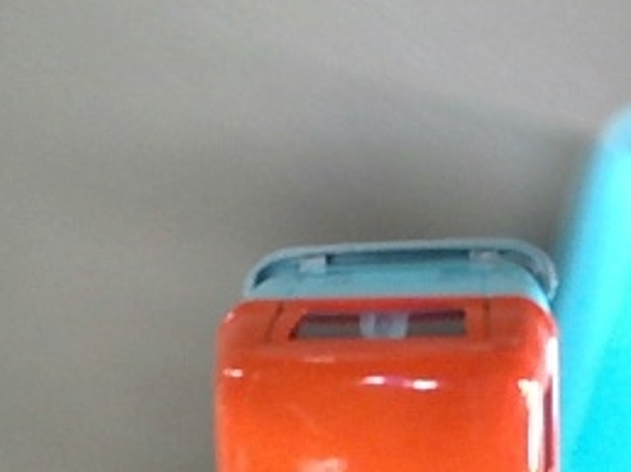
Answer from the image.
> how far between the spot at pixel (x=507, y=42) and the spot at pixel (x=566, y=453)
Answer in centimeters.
Straight line: 15.3 cm.
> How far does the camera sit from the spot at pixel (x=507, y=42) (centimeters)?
I'd say 32.8 cm.
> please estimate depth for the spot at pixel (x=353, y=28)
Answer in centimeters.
The camera is 33.5 cm from the spot at pixel (x=353, y=28).
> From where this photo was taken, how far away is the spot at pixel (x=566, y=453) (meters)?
It's about 0.345 m away.
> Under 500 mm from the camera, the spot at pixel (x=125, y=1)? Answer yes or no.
yes
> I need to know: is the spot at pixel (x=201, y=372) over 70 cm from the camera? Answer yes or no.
no
